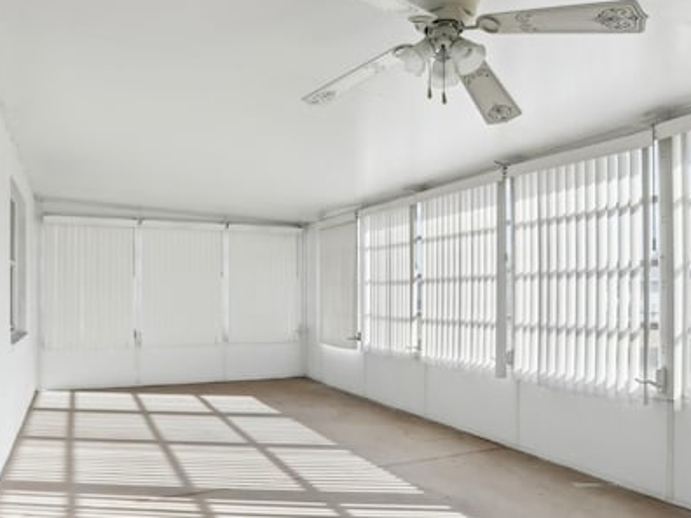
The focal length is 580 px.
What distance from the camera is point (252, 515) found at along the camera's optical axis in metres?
3.58

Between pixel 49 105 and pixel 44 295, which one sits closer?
pixel 49 105

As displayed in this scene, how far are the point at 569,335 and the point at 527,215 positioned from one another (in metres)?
1.13

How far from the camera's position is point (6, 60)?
3110mm

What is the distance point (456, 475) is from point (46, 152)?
4530 millimetres

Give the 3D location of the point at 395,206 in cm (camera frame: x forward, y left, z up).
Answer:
(710, -57, 61)

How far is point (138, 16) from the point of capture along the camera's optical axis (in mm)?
2633

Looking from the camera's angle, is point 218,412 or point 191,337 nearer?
point 218,412

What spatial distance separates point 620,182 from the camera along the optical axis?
4470mm

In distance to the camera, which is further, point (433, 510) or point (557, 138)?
point (557, 138)

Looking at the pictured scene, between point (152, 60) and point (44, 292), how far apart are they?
574cm

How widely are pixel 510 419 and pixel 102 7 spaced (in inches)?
183

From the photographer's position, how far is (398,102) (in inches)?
152

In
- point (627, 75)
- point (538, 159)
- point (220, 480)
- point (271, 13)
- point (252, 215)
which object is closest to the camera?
point (271, 13)

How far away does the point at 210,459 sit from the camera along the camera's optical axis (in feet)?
15.7

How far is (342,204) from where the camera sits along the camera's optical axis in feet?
26.6

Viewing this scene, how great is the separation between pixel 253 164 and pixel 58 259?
12.8 ft

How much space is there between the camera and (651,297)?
4204mm

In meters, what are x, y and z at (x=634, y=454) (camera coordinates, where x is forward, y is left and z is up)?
(4.30, -2.07, -1.42)

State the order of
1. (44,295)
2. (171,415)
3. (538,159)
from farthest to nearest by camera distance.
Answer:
1. (44,295)
2. (171,415)
3. (538,159)

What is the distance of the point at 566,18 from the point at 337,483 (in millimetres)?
3379

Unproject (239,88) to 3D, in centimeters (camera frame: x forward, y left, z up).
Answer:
(356, 65, 103)

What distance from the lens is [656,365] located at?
415 cm
